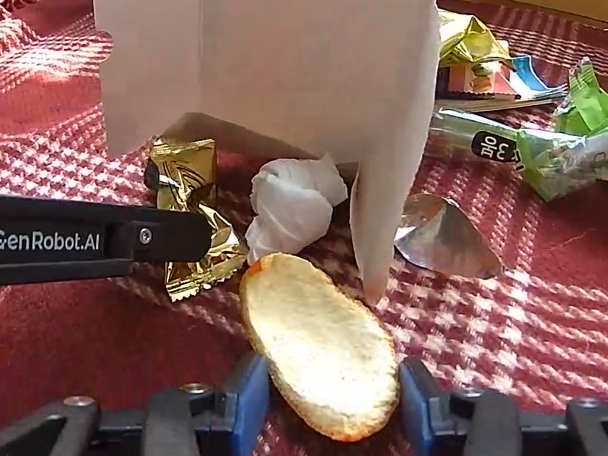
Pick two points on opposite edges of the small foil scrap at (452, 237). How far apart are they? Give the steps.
Physical span ≈ 2.7 cm
Edge pixels: (442, 273), (461, 210)
Span in the image = sqrt((461 - 442)^2 + (273 - 210)^2) = 66 px
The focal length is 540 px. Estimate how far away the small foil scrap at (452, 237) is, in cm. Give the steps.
Distance from the camera = focal length * physical span / span in the image = 540 * 2.7 / 66 = 22.1 cm
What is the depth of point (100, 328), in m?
0.191
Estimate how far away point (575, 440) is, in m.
0.077
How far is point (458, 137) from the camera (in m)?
0.266
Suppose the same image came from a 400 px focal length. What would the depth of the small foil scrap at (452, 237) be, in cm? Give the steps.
Distance from the camera = focal length * physical span / span in the image = 400 * 2.7 / 66 = 16.4 cm
